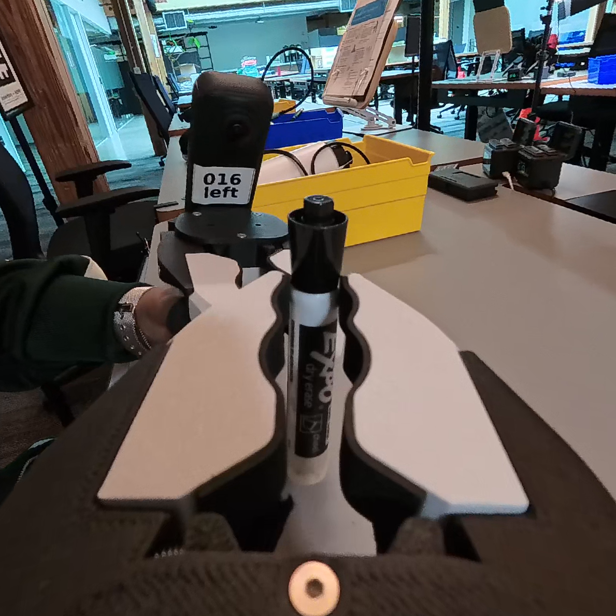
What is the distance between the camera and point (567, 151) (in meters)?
0.638

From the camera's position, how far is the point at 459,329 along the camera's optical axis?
14.21 inches

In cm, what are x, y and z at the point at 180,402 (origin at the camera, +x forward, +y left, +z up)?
(8.2, 2.5, -1.8)

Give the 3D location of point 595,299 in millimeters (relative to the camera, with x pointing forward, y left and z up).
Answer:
(376, -264, 8)

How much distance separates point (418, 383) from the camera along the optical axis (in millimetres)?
87

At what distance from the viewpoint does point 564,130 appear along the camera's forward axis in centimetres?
64.5

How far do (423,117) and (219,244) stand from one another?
1.641m

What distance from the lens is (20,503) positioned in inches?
2.54

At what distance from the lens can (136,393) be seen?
8.4cm

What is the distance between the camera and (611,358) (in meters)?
0.307

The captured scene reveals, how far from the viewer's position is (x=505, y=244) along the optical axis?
49.9 cm

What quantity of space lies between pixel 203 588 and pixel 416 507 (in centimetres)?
3.4

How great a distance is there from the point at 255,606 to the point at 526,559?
3.7cm

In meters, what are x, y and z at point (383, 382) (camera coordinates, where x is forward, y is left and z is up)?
(0.087, -0.016, -0.015)

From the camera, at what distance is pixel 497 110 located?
10.471 feet
